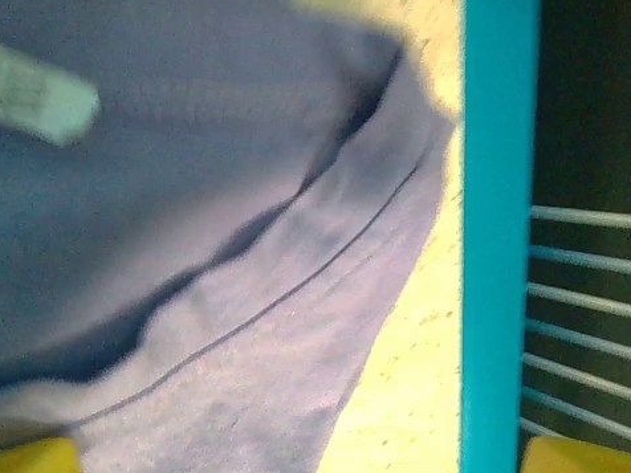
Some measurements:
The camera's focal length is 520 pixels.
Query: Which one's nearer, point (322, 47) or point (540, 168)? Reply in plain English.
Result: That would be point (322, 47).
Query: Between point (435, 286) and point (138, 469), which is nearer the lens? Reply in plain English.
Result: Should be point (138, 469).
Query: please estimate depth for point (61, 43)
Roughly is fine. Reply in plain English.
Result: Around 12 cm.
